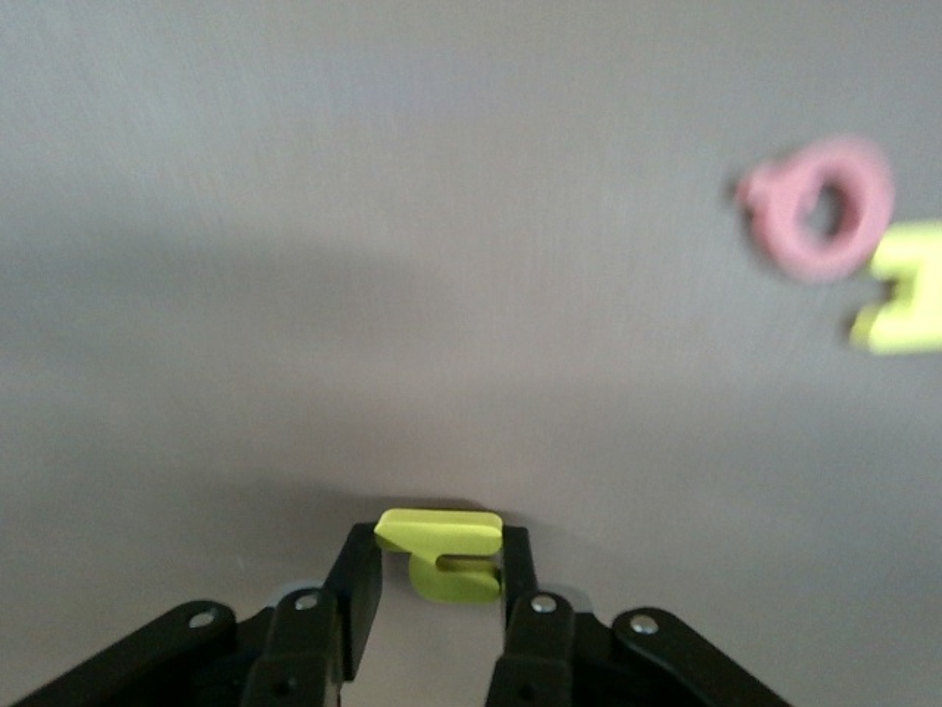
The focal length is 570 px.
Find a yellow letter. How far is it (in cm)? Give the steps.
Position in the image: (904, 324)
Endpoints: (896, 224), (896, 352)
Apparent span = 352 - 224 = 128 px
Actual span: about 3.6 cm
Depth = focal length * actual span / apparent span = 570 * 3.6 / 128 = 16.0 cm
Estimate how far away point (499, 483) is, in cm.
16.5
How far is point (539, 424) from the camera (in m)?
0.163
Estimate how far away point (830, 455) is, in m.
0.166
